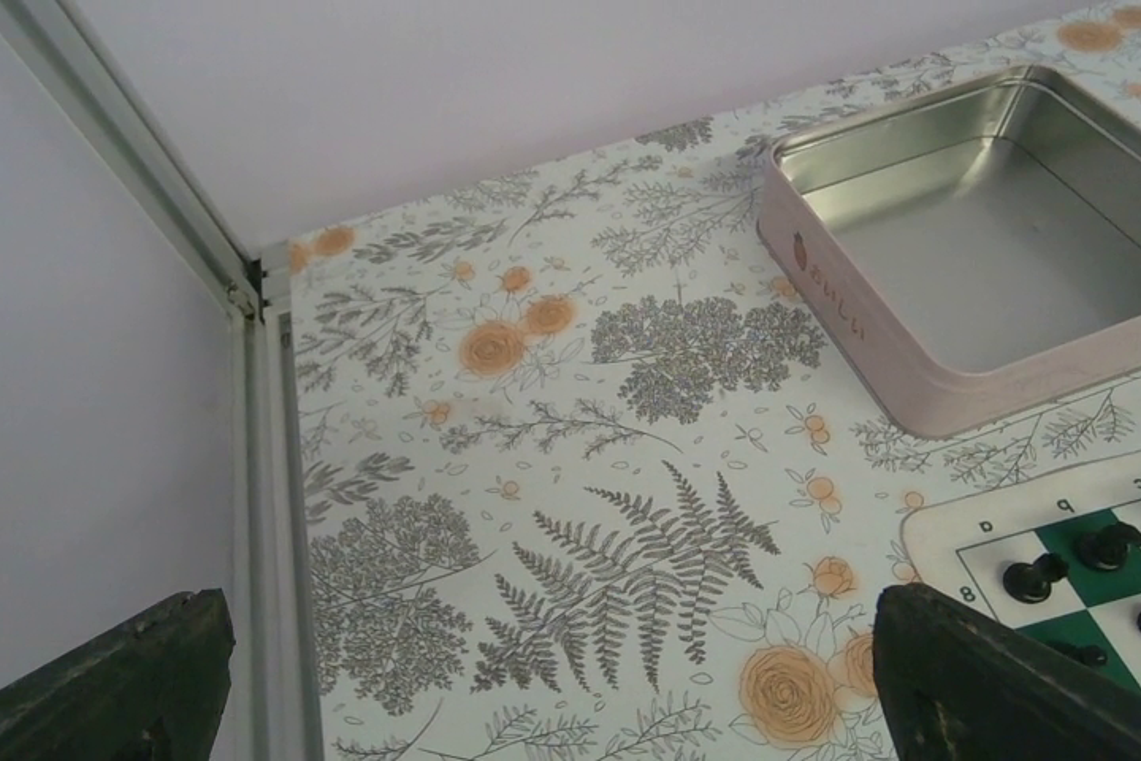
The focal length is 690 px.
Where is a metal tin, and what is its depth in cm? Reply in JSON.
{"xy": [983, 221], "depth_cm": 41.6}
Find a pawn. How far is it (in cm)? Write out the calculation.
Position in the image: (1029, 577)
Edges: (1006, 588), (1066, 570)
Size in the image = √((1066 − 1006)² + (588 − 570)²) = 63 px
Real size ≈ 2.6 cm
Distance = focal length × real size / size in the image = 690 × 2.6 / 63 = 28.5 cm
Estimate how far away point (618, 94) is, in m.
0.491
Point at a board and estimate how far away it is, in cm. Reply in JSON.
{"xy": [973, 535], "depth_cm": 31.4}
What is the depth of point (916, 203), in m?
0.432
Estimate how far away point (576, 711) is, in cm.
29.8
